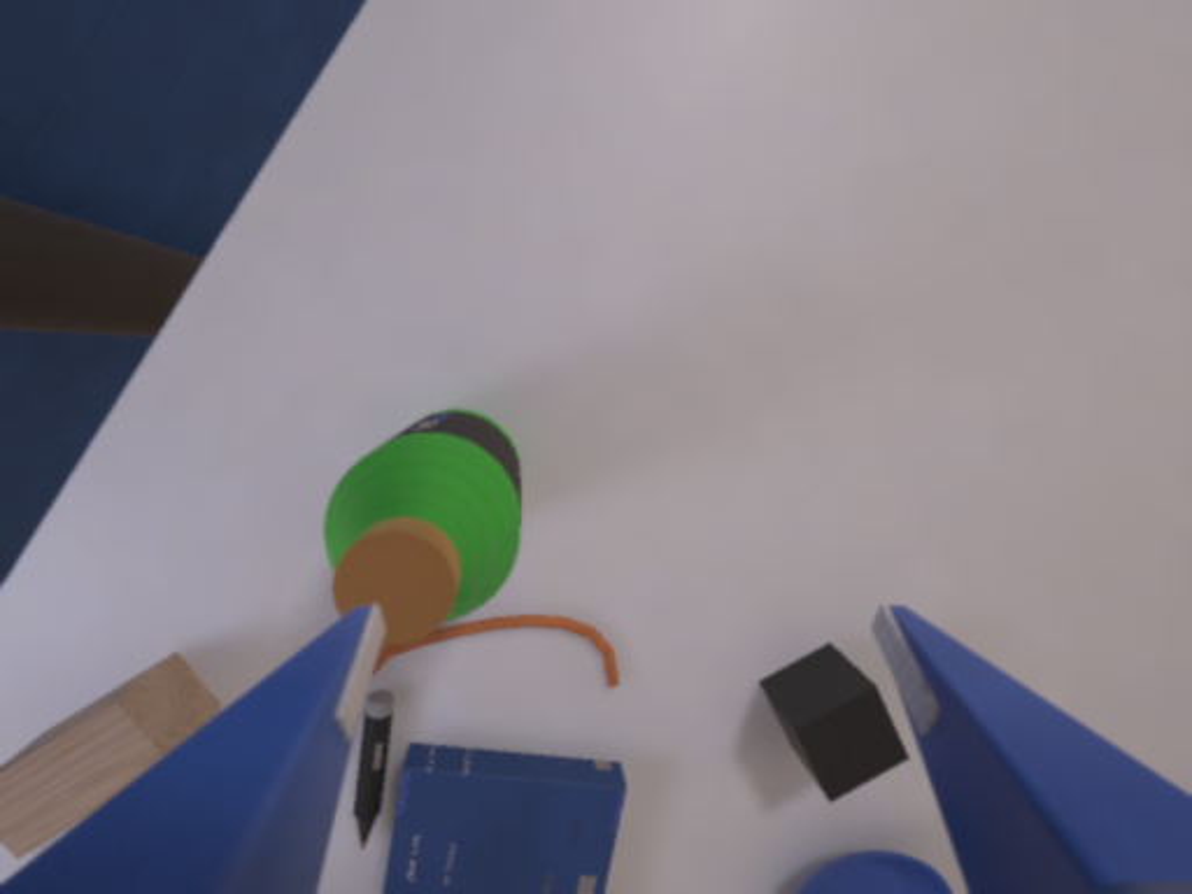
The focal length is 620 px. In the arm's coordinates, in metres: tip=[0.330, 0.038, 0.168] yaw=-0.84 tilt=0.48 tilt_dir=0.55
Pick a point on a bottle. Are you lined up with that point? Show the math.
Bottle: at (438, 499)
Going straight down, the gripper lands at: (560, 447)
Gap right in the picture ≈ -0.043 m
Gap up in the picture ≈ 0.005 m (as if seen from straight overhead; perspective puts the point's pixel below the landing spot)
Picture right, in the arm's axes = (cos(yaw), sin(yaw)) = (cos(-0.84), sin(-0.84)) = (0.667, -0.745)
Picture up, in the arm's axes = (-sin(yaw), cos(yaw)) = (0.745, 0.667)
Move = gap right × picture right + gap up × picture up = -0.043 × (0.667, -0.745) + 0.005 × (0.745, 0.667) = (-0.025, 0.035) m
Goal = tip + move = (0.330, 0.038) + (-0.025, 0.035) = (0.305, 0.073) m
Distance to move = √((-0.025)² + 0.035²) = 0.043 m
Lined up (within 0.02 m)? 0.043 ≥ 0.02, so no
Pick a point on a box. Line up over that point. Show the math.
Box: at (504, 822)
Going straight down, the gripper lands at: (560, 447)
Gap right in the picture ≈ -0.031 m
Gap up in the picture ≈ -0.191 m
Picture right, in the arm's axes = (cos(yaw), sin(yaw)) = (cos(-0.84), sin(-0.84)) = (0.667, -0.745)
Picture up, in the arm's axes = (-sin(yaw), cos(yaw)) = (0.745, 0.667)
Move = gap right × picture right + gap up × picture up = -0.031 × (0.667, -0.745) + (-0.191) × (0.745, 0.667) = (-0.163, -0.104) m
Goal = tip + move = (0.330, 0.038) + (-0.163, -0.104) = (0.167, -0.066) m
Distance to move = √((-0.163)² + (-0.104)²) = 0.193 m
Already lined up (within 0.02 m)? 0.193 ≥ 0.02, so no
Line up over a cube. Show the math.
Cube: at (834, 720)
Going straight down, the gripper lands at: (560, 447)
Gap right in the picture ≈ 0.132 m
Gap up in the picture ≈ -0.131 m
Picture right, in the arm's axes = (cos(yaw), sin(yaw)) = (cos(-0.84), sin(-0.84)) = (0.667, -0.745)
Picture up, in the arm's axes = (-sin(yaw), cos(yaw)) = (0.745, 0.667)
Move = gap right × picture right + gap up × picture up = 0.132 × (0.667, -0.745) + (-0.131) × (0.745, 0.667) = (-0.010, -0.186) m
Goal = tip + move = (0.330, 0.038) + (-0.010, -0.186) = (0.320, -0.148) m
Distance to move = √((-0.010)² + (-0.186)²) = 0.186 m
Already lined up (within 0.02 m)? 0.186 ≥ 0.02, so no
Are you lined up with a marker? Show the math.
Marker: at (373, 760)
Going straight down, the gripper lands at: (560, 447)
Gap right in the picture ≈ -0.095 m
Gap up in the picture ≈ -0.157 m
Picture right, in the arm's axes = (cos(yaw), sin(yaw)) = (cos(-0.84), sin(-0.84)) = (0.667, -0.745)
Picture up, in the arm's axes = (-sin(yaw), cos(yaw)) = (0.745, 0.667)
Move = gap right × picture right + gap up × picture up = -0.095 × (0.667, -0.745) + (-0.157) × (0.745, 0.667) = (-0.180, -0.034) m
Goal = tip + move = (0.330, 0.038) + (-0.180, -0.034) = (0.150, 0.004) m
Distance to move = √((-0.180)² + (-0.034)²) = 0.183 m
Lined up (within 0.02 m)? 0.183 ≥ 0.02, so no
